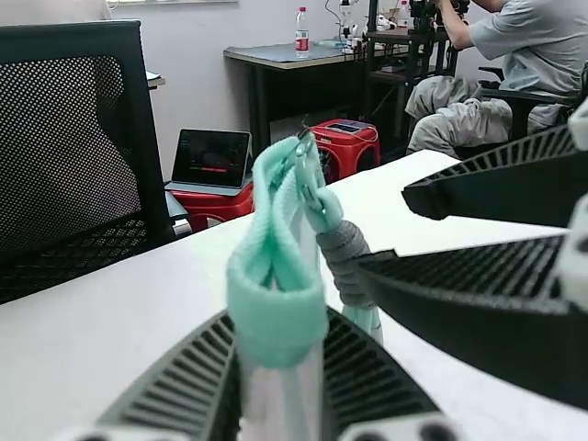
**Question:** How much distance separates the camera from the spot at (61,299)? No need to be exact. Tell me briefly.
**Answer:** Roughly 366 mm from the viewpoint.

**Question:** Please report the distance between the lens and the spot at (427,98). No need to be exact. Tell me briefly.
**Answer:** It's roughly 1635 mm from the lens.

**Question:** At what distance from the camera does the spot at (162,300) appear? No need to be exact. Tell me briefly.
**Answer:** 359 mm from the camera.

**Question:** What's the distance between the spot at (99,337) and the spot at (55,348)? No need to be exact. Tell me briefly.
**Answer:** approx 32 mm

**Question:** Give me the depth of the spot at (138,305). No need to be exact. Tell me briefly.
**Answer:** Estimated at 355 mm.

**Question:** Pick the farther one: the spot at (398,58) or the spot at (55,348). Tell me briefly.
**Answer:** It would be the spot at (398,58).

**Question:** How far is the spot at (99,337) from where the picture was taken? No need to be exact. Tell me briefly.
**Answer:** The camera is 325 mm from the spot at (99,337).

